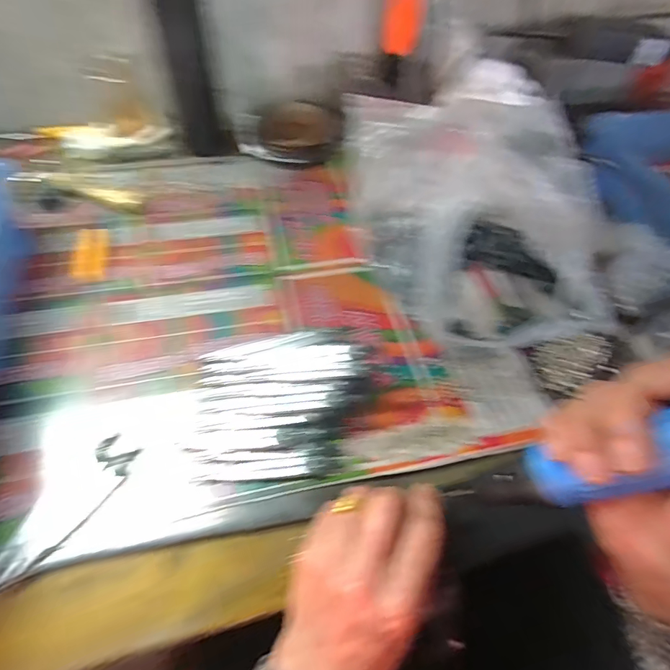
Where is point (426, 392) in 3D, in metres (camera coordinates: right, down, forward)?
(0.081, 0.050, 0.362)

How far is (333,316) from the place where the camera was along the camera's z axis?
0.412 meters

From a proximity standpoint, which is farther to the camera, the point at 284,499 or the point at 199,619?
the point at 284,499

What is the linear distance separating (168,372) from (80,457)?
90mm

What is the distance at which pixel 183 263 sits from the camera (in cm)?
44.7

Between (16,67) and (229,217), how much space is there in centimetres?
38.5

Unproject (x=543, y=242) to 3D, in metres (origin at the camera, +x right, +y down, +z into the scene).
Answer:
(0.221, -0.098, 0.436)

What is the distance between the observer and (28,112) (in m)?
0.600

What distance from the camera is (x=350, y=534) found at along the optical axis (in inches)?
9.19

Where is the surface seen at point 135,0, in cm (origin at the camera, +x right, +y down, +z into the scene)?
(-22.4, -37.7, 46.4)

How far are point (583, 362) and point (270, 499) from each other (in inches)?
11.51

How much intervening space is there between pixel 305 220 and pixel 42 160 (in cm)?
34.3

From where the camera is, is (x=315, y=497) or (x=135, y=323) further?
(x=135, y=323)

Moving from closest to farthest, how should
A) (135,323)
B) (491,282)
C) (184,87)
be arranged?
1. (135,323)
2. (491,282)
3. (184,87)

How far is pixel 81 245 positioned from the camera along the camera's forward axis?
1.398 ft

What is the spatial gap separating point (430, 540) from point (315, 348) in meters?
0.184

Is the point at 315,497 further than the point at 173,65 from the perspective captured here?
No

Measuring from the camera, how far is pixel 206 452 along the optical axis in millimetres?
318

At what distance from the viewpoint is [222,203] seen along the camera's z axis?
1.668 feet

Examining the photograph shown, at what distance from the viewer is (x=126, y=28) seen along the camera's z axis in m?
0.487

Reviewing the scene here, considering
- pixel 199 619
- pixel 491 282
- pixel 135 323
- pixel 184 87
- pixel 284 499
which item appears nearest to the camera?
pixel 199 619

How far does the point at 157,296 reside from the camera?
1.368 feet

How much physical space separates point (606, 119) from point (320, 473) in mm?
688
